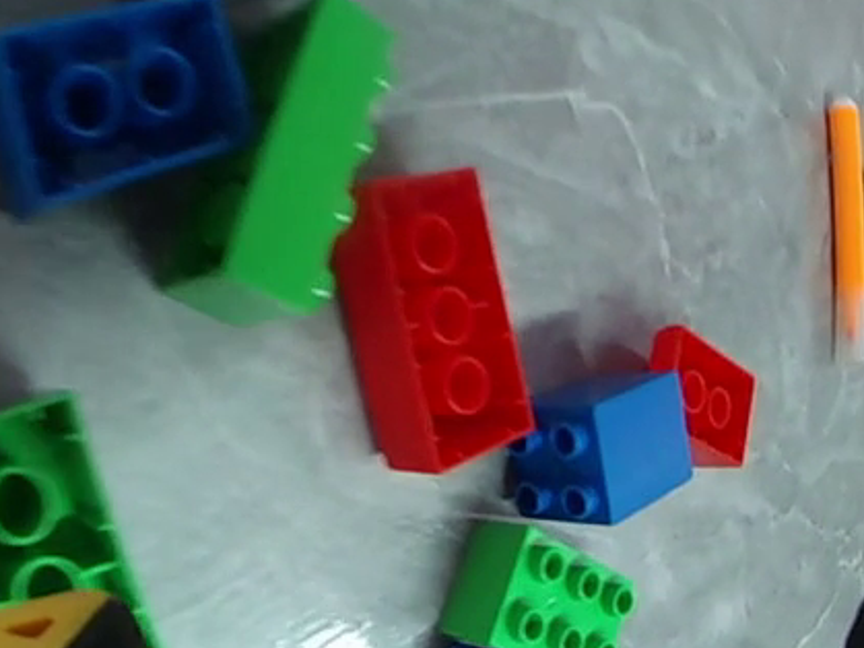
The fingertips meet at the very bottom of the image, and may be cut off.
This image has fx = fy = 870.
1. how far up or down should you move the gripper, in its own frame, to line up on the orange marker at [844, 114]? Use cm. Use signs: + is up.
-5.7
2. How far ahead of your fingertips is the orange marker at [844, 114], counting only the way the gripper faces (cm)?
32.8
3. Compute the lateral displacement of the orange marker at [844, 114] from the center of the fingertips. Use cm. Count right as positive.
+17.1
